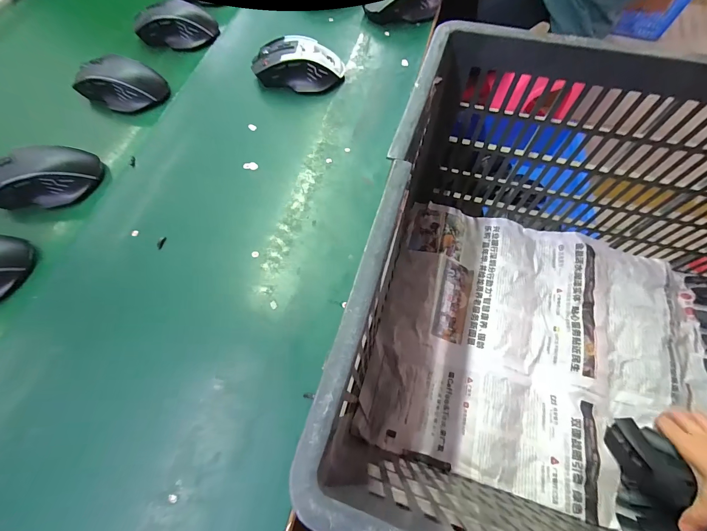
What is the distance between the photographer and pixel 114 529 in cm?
35.9

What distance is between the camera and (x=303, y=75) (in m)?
0.395

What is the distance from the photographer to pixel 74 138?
704 mm

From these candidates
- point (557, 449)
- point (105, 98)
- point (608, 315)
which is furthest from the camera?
point (608, 315)

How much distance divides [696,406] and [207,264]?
0.800 metres

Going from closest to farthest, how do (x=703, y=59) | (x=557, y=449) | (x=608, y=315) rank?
(x=703, y=59), (x=557, y=449), (x=608, y=315)

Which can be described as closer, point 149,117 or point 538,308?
point 149,117

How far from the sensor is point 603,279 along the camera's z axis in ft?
1.798

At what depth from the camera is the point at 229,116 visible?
0.501 meters

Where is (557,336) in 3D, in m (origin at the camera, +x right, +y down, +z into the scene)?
(0.334, 0.117, 0.516)

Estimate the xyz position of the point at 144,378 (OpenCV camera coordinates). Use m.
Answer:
(-0.279, 0.151, 0.420)

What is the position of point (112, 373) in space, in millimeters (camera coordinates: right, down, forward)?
(-294, 132, 385)

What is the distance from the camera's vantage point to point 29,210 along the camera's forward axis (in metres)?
0.395

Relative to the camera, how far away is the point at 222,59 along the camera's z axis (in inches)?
18.13

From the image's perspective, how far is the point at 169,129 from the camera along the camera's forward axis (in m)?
0.412

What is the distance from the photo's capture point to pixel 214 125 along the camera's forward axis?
0.480 m

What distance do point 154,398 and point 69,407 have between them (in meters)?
0.103

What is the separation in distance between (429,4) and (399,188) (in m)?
0.393

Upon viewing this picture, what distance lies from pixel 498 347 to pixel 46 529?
575mm

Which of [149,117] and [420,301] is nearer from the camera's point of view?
[149,117]

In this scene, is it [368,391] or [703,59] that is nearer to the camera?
[703,59]

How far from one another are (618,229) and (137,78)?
755 millimetres

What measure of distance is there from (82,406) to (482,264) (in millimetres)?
601
